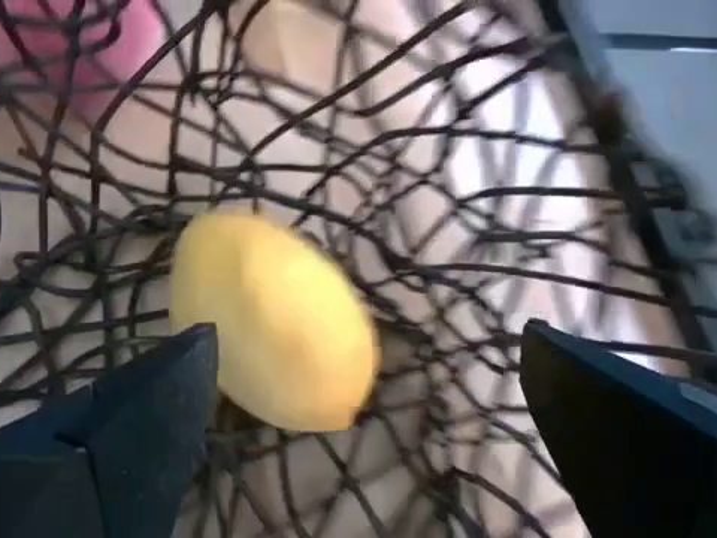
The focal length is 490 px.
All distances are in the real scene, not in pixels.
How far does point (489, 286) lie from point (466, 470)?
9.8 cm

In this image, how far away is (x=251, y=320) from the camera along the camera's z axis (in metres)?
0.16

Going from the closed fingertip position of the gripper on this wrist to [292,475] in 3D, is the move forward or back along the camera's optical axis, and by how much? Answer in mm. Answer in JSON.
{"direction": "forward", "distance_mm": 93}

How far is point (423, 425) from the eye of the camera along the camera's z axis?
231mm

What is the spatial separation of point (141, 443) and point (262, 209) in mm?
186

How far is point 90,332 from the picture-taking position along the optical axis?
197 mm

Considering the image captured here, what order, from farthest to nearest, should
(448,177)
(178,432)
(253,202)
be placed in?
(448,177)
(253,202)
(178,432)

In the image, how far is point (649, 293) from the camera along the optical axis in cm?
30.4

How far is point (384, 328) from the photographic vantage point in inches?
9.57

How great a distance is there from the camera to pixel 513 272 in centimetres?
27.8

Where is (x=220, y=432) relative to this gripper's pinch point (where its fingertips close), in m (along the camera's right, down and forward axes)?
(-0.063, 0.049, 0.090)

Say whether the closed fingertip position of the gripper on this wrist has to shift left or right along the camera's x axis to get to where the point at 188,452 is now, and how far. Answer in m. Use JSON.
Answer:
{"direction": "left", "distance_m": 0.037}

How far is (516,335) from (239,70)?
21.4 cm

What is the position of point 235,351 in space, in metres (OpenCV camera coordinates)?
(-0.043, 0.029, 0.167)

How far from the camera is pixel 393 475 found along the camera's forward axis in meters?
0.22

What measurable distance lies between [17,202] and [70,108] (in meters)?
0.06

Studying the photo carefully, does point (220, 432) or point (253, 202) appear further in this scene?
point (253, 202)

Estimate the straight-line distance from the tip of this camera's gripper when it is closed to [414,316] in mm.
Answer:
144

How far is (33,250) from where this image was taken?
0.20 meters

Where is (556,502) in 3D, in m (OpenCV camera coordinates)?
(0.096, 0.114, 0.238)

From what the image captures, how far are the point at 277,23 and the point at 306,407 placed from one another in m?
0.24

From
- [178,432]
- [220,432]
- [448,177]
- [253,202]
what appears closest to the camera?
[178,432]

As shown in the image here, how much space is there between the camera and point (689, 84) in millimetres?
1273

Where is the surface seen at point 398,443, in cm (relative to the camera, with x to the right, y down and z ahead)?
(1.8, 8.0, 22.4)

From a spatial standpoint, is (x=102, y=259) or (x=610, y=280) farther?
(x=610, y=280)

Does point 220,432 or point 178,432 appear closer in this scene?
point 178,432

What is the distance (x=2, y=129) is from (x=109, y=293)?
0.314 ft
